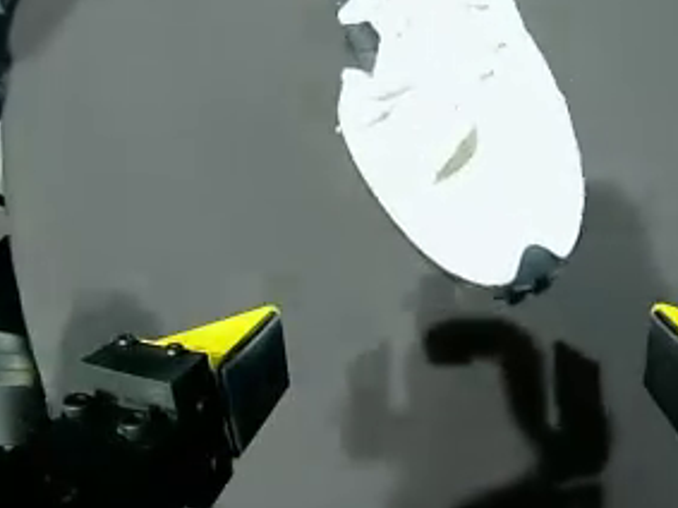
Q: Which is nearer in depth, the spot at <164, 8> or the spot at <480, 121>?
(a) the spot at <164, 8>
(b) the spot at <480, 121>
A: b
Q: Compute the depth of the shoe at <434, 41> in camera coordinates.
(a) 19.9 centimeters
(b) 9.2 centimeters
A: a
Q: Could you check if the spot at <219, 29> is closer to the camera than 50 centimeters?
(a) No
(b) Yes
A: b
